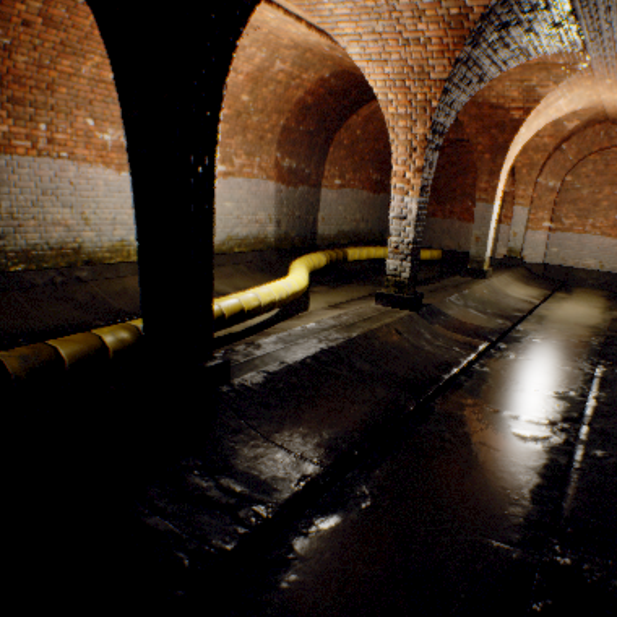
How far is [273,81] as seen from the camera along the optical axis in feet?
38.2

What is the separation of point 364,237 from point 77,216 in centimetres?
1046

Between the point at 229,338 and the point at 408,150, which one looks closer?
the point at 229,338

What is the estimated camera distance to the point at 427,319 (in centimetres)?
861

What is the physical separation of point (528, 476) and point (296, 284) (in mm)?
5780

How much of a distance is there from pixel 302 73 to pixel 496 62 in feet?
16.3

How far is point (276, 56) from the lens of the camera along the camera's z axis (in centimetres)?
1087

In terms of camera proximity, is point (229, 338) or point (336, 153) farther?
point (336, 153)

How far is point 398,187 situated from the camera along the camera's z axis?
8.47 m

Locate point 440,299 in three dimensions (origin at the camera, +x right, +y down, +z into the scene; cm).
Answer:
(255, -15, 977)

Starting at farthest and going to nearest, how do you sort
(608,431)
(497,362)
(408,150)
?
(408,150) > (497,362) > (608,431)

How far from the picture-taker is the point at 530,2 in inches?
263

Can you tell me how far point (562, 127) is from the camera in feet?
47.4

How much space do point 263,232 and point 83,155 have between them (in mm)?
4917

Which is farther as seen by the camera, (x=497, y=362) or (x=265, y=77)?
(x=265, y=77)

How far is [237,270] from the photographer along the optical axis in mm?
12217

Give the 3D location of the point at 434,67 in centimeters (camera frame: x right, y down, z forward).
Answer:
(178, -330, 744)

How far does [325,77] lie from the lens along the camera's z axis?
12.3 meters

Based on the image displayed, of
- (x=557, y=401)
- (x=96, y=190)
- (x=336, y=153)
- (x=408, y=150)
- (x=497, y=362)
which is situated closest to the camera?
(x=557, y=401)

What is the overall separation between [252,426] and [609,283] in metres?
15.0

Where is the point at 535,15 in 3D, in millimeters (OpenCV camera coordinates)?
(3042, -3864, 7062)

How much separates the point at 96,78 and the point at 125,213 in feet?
6.99

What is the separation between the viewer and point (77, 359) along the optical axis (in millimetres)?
5140
